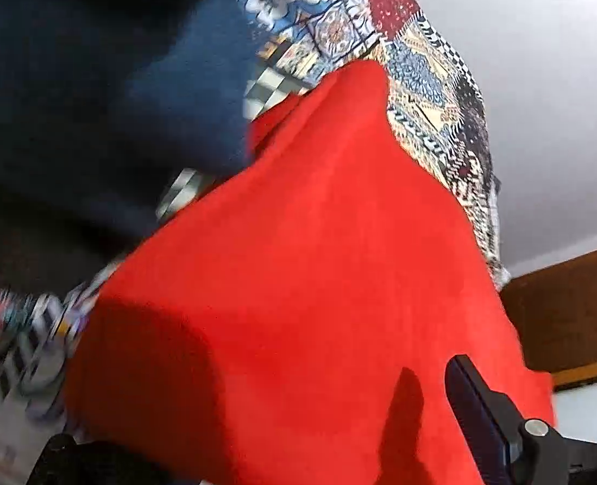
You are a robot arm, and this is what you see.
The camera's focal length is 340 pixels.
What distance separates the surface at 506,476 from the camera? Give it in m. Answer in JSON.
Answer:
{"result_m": 0.05}
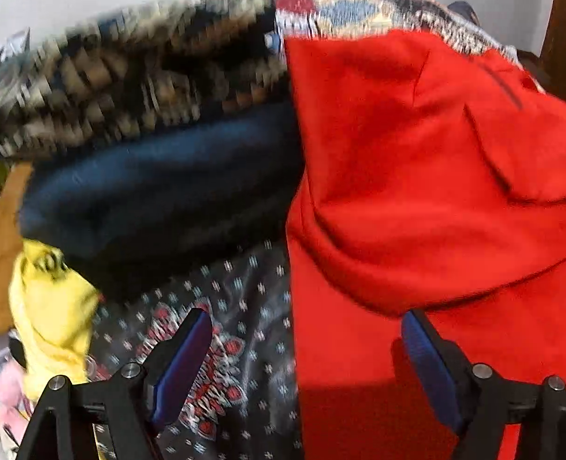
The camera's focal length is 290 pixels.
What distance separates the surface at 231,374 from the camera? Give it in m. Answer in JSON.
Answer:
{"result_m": 0.19}
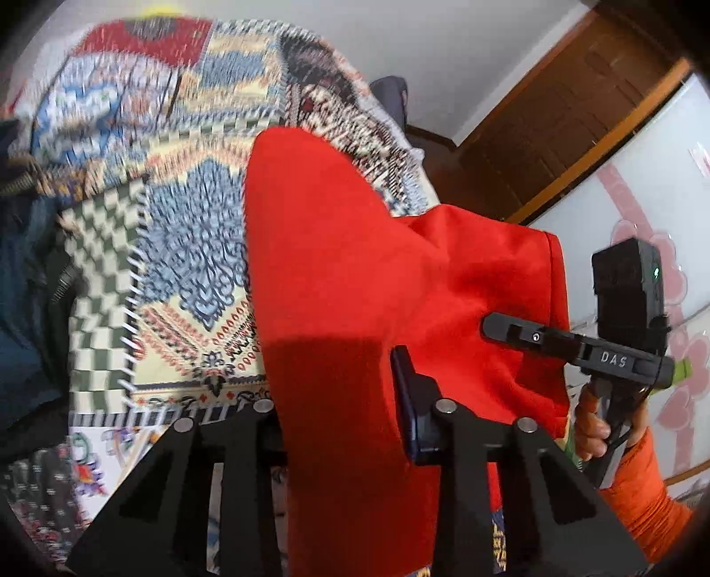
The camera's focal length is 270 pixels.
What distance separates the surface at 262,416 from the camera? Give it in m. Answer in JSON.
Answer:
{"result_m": 0.08}
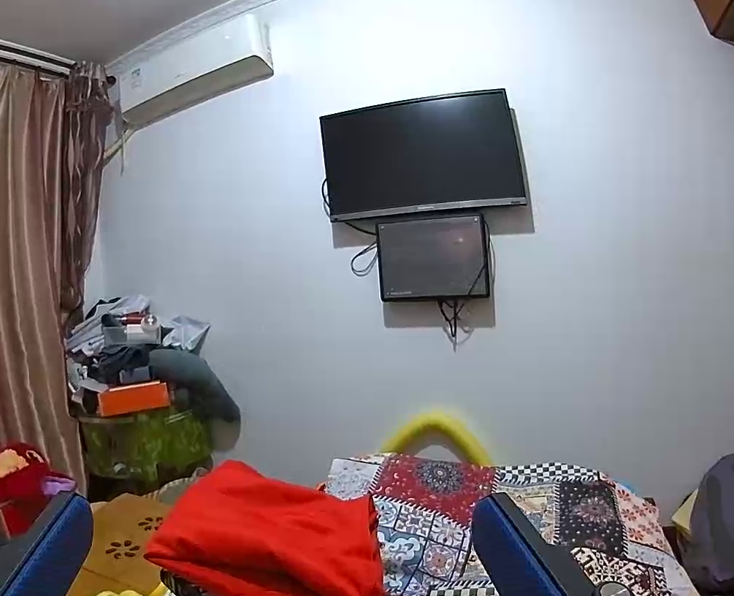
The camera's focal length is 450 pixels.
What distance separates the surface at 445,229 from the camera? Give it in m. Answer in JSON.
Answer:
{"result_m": 1.55}
